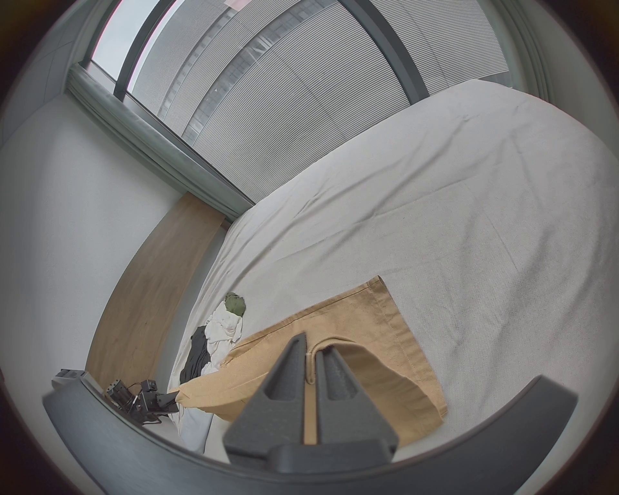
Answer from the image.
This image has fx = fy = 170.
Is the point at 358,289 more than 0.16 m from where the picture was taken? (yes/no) yes
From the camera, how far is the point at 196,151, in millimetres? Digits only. 1052
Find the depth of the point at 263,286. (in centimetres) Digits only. 50.8
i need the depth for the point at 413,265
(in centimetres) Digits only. 25.1
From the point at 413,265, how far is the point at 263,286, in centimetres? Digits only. 41.9
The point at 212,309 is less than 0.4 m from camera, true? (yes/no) no
